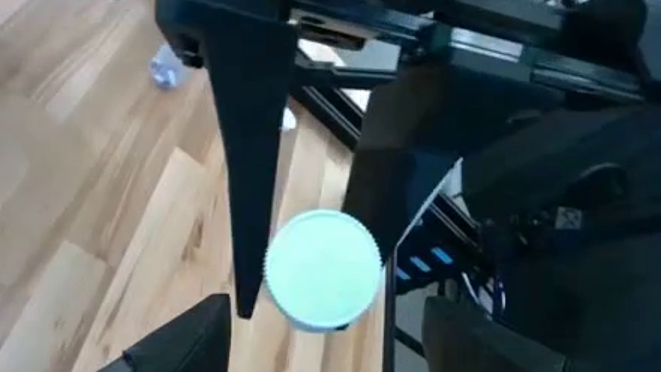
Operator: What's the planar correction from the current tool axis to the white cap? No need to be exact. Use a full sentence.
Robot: Depth aside, aligning with the white cap needs a move of 0 cm left and 1 cm up.
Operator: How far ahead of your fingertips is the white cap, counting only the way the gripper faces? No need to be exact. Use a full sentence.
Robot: The fingertips would come level with the white cap after a forward move of 1 cm.
